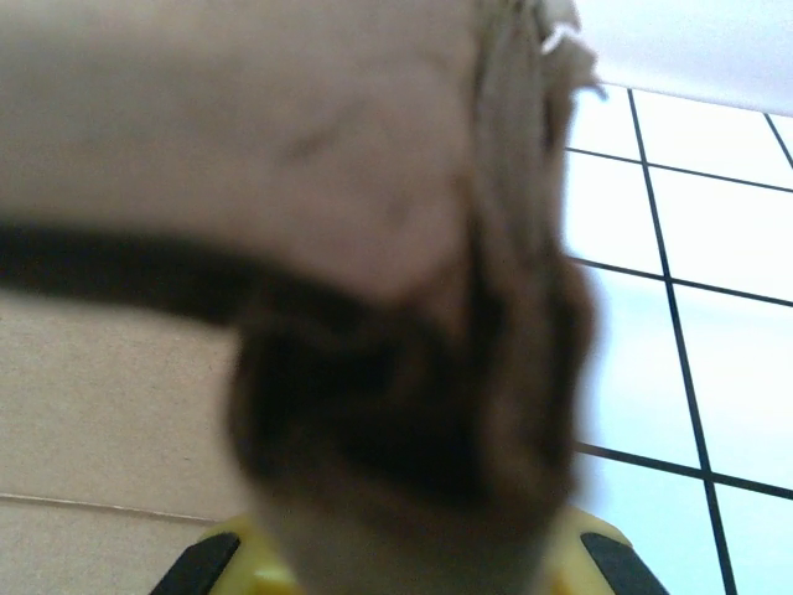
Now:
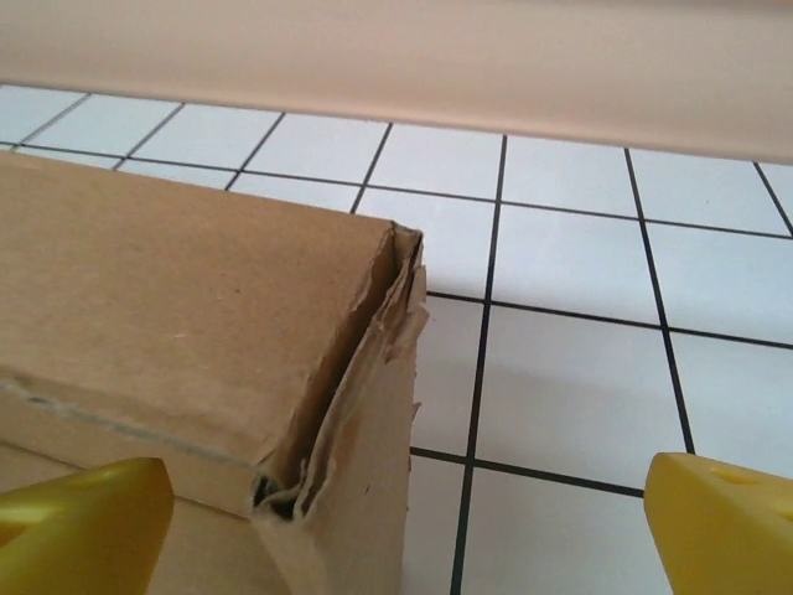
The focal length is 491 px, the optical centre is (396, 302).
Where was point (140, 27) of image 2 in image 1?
out of view
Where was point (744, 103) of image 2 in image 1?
[760, 47]
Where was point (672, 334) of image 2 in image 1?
[676, 287]
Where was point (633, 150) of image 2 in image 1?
[637, 92]
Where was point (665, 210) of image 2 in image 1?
[671, 155]
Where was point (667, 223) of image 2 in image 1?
[672, 169]
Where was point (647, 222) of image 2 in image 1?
[650, 166]
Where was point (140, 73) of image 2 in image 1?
out of view
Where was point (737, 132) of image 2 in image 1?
[749, 80]
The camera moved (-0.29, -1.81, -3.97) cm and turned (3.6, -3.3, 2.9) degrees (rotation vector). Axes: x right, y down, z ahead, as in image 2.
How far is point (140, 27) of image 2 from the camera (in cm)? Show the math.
Match in image 1: out of view, so can't triangulate
Depth by eye ≈ 45.3 cm
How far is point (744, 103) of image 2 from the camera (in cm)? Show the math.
Match in image 1: (760, 47)
Lens distortion: small
Without the rotation = (760, 47) rotated by (-3.6, 3.3, -2.9) degrees = (780, 56)
Parallax in y = 56 - 103 = -47 px
Pixels from centre = 56 - 302 = -246 px
Depth = (focal length × move down - pixels from centre × move ahead) / parallax = (491 × (-1.81) - (-246) × (-3.97)) / (-47) = (-888.71 - 976.62) / (-47) = -1865.33 / (-47) = 39.7 cm
